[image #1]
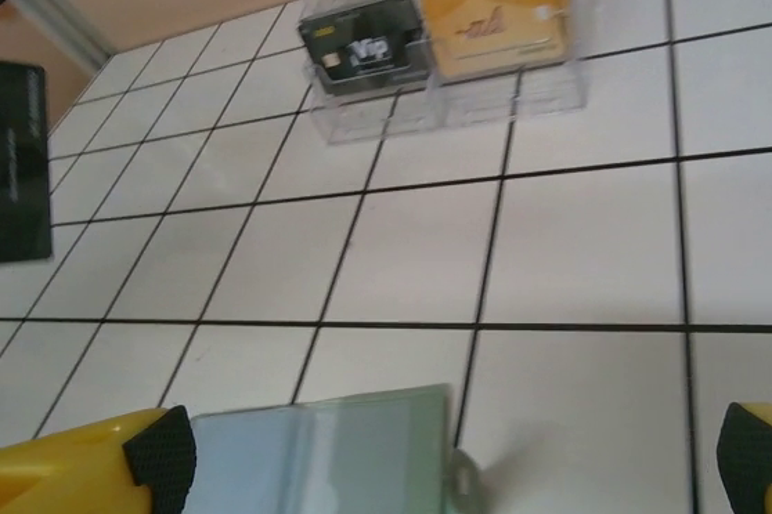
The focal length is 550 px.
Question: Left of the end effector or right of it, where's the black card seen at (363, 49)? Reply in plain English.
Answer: Left!

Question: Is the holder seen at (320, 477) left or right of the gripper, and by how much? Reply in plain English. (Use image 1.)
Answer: Probably 61 mm to the left.

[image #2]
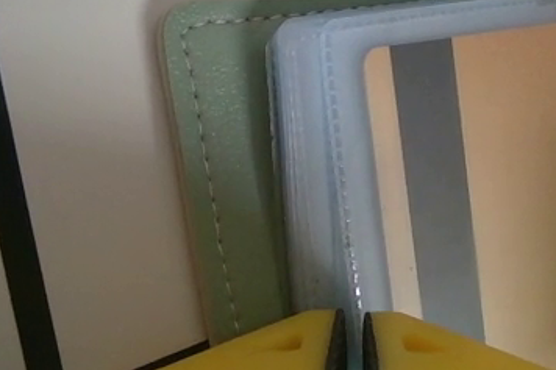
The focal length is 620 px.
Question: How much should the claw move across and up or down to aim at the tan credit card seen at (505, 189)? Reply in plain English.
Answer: 28 mm to the right and 10 mm up to line up with the tan credit card seen at (505, 189).

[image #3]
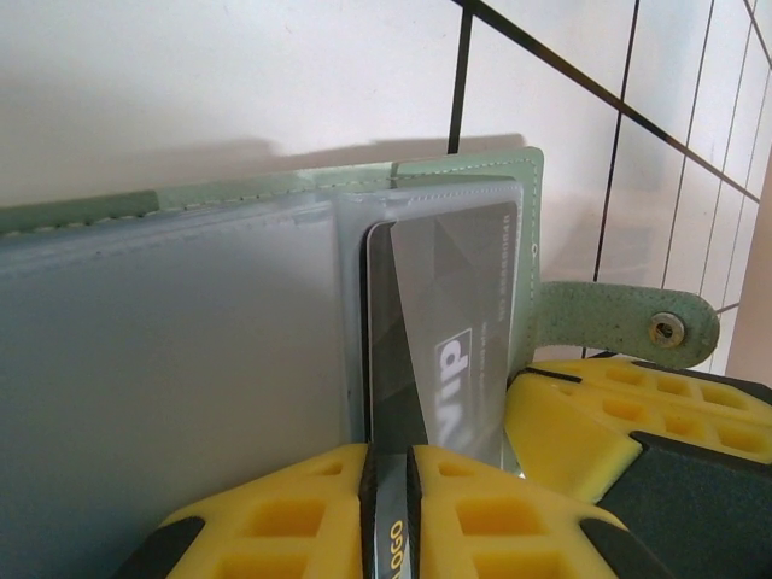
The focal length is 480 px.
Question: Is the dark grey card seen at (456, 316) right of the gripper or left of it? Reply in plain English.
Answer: Confirmed: right.

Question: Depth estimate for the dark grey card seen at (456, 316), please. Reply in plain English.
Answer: Maybe 104 mm.

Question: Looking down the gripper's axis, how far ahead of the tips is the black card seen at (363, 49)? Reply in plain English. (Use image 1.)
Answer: Approximately 332 mm.

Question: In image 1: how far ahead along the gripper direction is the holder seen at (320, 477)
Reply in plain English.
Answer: It's 113 mm.

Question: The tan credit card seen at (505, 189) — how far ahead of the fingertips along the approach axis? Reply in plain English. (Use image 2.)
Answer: About 26 mm.

